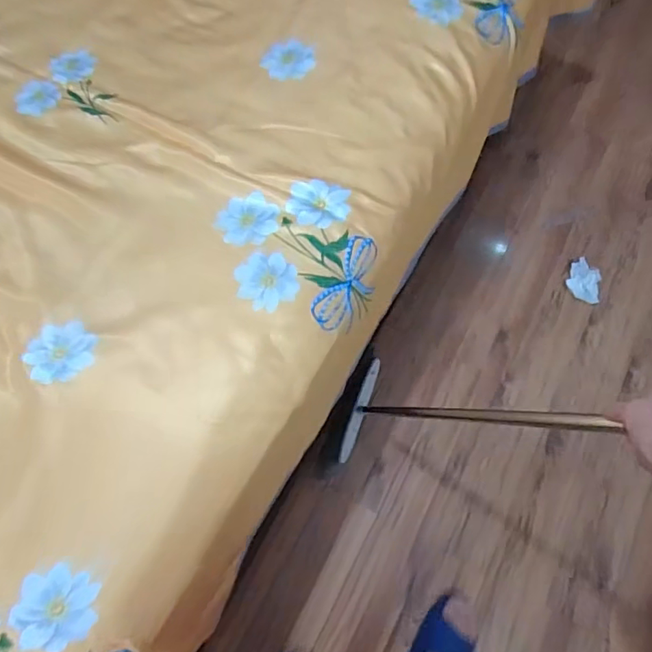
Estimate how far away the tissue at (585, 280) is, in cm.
133.8
